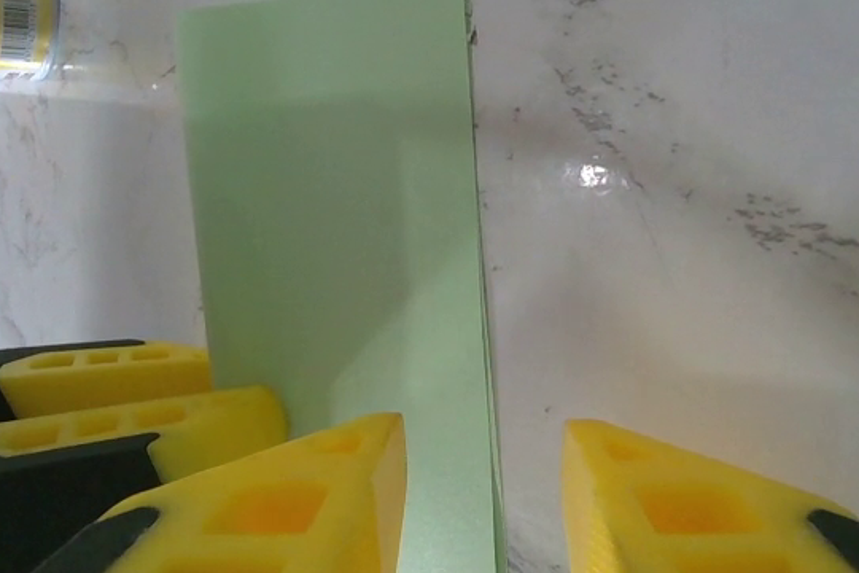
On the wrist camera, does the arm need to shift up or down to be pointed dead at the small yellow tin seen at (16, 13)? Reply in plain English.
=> Up.
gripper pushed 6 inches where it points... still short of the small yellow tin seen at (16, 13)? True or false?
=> True
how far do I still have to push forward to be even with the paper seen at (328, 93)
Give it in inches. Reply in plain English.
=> About 2.7 inches, forward only.
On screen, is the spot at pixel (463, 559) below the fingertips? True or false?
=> True.
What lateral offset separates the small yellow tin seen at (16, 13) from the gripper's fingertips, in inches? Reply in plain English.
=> That's 7.4 inches left.
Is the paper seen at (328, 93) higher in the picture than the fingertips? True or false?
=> True.
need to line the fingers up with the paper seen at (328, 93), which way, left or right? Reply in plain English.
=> Left, judging by the image.
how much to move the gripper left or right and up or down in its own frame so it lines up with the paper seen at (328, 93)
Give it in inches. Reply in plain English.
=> Shift 1.4 inches left and 1.4 inches up.
